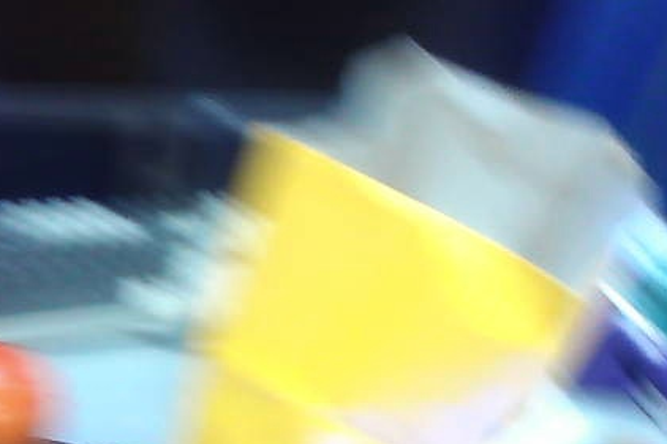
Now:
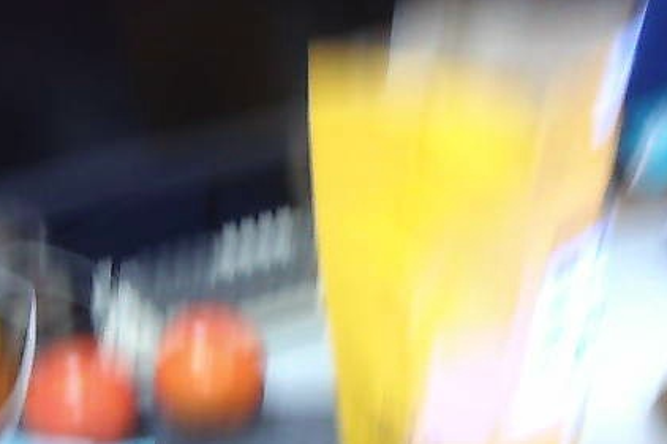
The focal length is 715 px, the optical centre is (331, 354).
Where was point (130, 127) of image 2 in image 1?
out of view
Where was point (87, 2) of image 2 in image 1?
out of view
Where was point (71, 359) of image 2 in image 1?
out of view
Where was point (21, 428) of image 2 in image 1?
out of view
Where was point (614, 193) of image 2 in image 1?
hidden
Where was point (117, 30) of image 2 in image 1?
out of view
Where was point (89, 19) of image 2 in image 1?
out of view
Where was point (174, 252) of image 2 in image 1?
out of view
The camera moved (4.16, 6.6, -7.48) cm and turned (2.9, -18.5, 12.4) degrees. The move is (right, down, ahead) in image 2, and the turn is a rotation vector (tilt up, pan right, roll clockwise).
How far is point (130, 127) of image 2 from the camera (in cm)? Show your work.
In image 1: out of view, so can't triangulate
Depth ≈ 56.3 cm
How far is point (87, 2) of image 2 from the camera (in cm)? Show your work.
In image 1: out of view, so can't triangulate
Depth ≈ 51.5 cm
